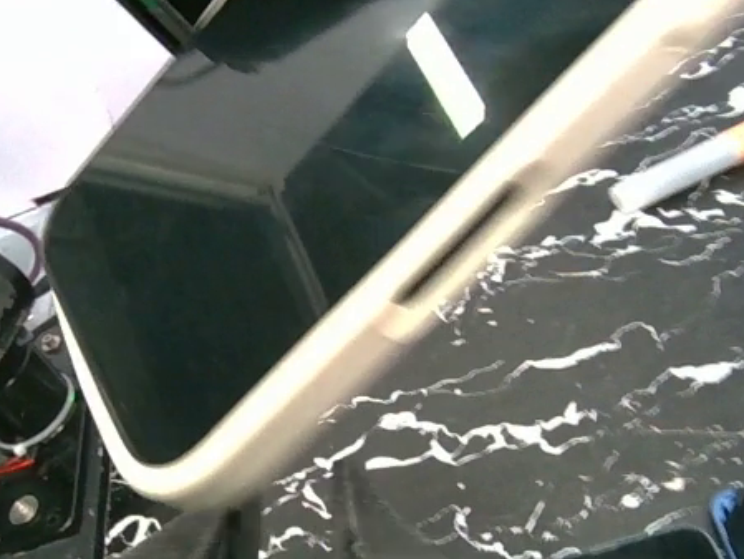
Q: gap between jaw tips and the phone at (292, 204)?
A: The fingertips are 2.6 inches from the phone at (292, 204).
